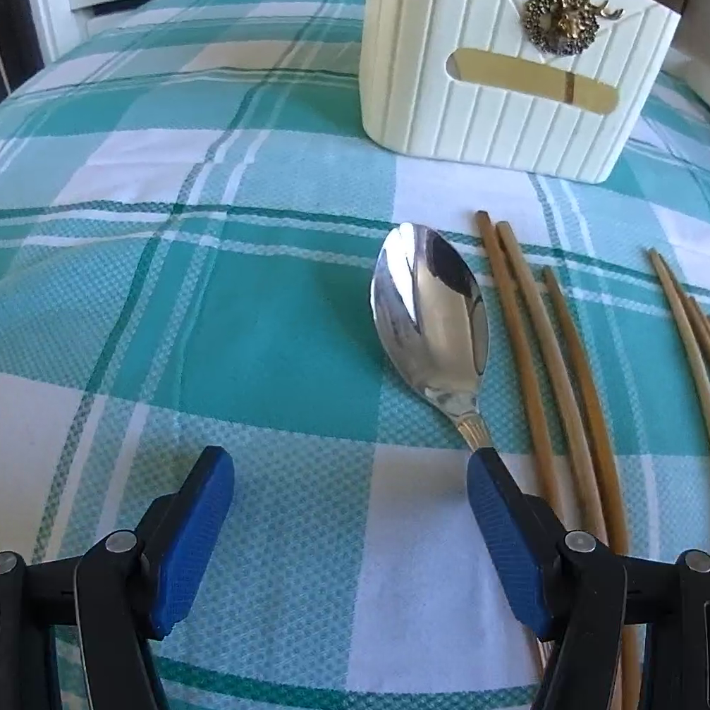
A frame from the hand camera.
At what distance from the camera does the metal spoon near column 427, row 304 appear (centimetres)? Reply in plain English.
Looking through the camera, the metal spoon near column 427, row 304 is about 13.6 centimetres away.

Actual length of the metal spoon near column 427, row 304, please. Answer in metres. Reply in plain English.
At full length, the metal spoon near column 427, row 304 measures close to 0.072 metres.

